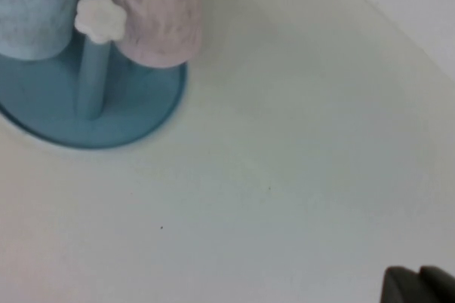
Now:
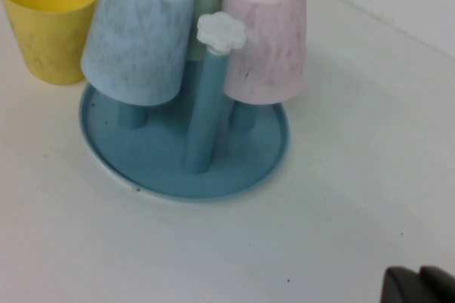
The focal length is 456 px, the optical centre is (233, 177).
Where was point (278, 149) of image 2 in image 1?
[174, 98]
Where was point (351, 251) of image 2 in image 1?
[222, 202]
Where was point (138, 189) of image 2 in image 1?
[27, 132]
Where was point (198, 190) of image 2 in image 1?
[88, 137]
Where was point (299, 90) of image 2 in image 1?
[191, 56]
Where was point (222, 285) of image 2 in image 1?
[101, 229]
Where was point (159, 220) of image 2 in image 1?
[47, 165]
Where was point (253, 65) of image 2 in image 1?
[142, 35]
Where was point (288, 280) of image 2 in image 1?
[162, 227]
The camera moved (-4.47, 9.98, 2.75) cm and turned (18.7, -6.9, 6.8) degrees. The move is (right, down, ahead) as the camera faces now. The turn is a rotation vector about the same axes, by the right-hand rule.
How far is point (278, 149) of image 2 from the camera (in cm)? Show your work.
Same point in image 1: (174, 98)
Lens distortion: small
With the camera's turn undone = (174, 98) rotated by (-18.7, 6.9, -6.8) degrees = (230, 252)
Shift in y = 252 - 149 = 103 px
Pixels from centre = 252 - 177 = 75 px
Depth = (focal length × move down - pixels from centre × move ahead) / shift = (456 × 9.98 - 75 × 2.75) / 103 = (4550.88 - 206.25) / 103 = 4344.63 / 103 = 42.2 cm
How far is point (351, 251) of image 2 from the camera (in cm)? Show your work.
Same point in image 1: (222, 202)
Lens distortion: small
With the camera's turn undone = (222, 202) rotated by (-18.7, 6.9, -6.8) degrees = (291, 358)
Shift in y = 358 - 251 = 107 px
Pixels from centre = 358 - 177 = 181 px
Depth = (focal length × move down - pixels from centre × move ahead) / shift = (456 × 9.98 - 181 × 2.75) / 107 = (4550.88 - 497.75) / 107 = 4053.13 / 107 = 37.9 cm
